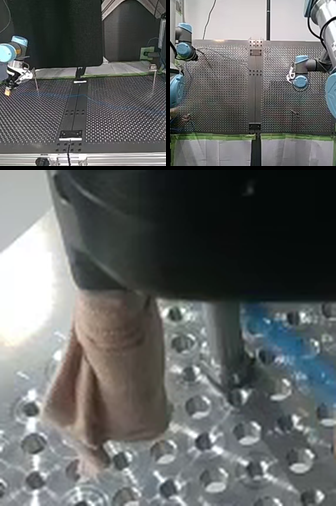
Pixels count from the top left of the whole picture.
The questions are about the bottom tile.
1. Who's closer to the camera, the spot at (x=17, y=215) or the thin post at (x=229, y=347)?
the thin post at (x=229, y=347)
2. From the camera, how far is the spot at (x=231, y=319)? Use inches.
~8.8 in
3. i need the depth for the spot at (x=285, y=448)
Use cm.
~22.7 cm
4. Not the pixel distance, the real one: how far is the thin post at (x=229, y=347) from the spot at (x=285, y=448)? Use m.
~0.038 m
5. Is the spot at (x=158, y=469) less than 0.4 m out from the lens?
yep
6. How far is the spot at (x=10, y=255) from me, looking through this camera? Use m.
~0.301 m
